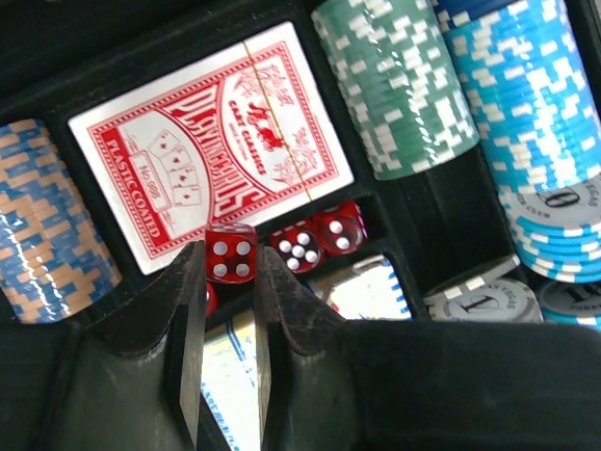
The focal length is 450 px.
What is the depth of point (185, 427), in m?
0.08
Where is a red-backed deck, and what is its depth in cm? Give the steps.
Position in the image: (210, 143)
Endpoints: (106, 197), (322, 101)
Size in the image = √((322 - 106)² + (197 - 101)²) = 236 px
Actual size ≈ 8.9 cm
Distance from the camera = focal length · actual size / size in the image = 450 · 8.9 / 236 = 17.0 cm
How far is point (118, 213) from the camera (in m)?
0.17
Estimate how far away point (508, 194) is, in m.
0.18
